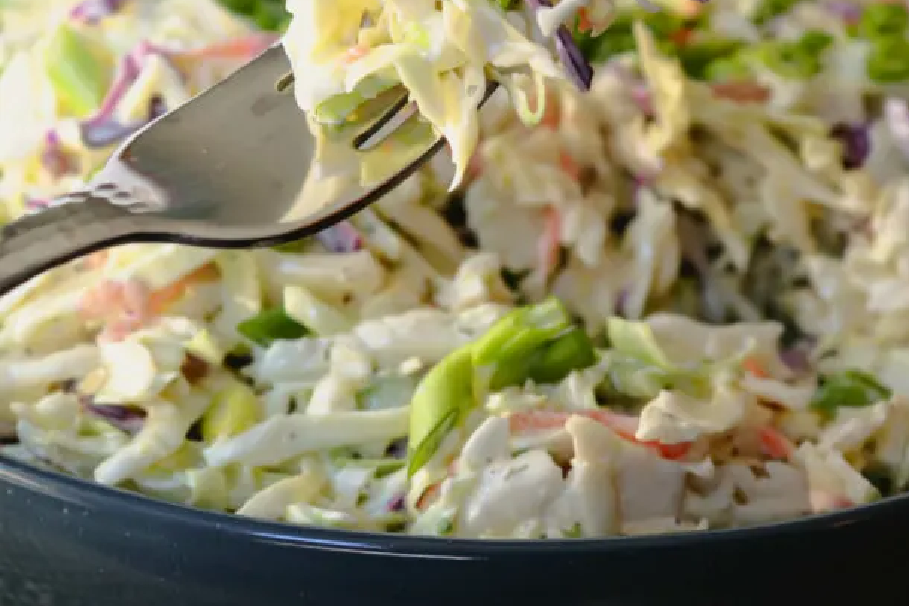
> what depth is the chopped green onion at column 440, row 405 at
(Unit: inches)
18.5 inches
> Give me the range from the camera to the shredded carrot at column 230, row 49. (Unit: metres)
0.536 metres
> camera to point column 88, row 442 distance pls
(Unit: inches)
18.8 inches
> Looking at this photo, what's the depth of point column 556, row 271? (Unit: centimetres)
52.3 centimetres
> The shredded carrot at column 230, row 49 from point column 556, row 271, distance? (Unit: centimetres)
7.7 centimetres
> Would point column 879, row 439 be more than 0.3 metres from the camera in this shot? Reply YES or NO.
YES
